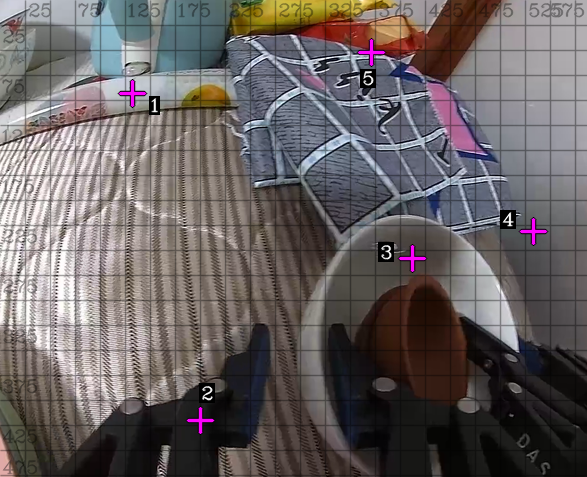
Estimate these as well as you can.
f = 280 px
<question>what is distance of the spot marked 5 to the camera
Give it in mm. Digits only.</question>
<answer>203</answer>
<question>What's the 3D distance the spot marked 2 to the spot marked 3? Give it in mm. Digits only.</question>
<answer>123</answer>
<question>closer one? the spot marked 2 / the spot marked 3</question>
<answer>spot marked 2</answer>
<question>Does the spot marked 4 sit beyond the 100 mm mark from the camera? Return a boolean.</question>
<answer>true</answer>
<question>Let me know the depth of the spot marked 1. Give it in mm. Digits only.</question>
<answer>167</answer>
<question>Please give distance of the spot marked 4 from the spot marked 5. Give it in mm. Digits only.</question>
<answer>330</answer>
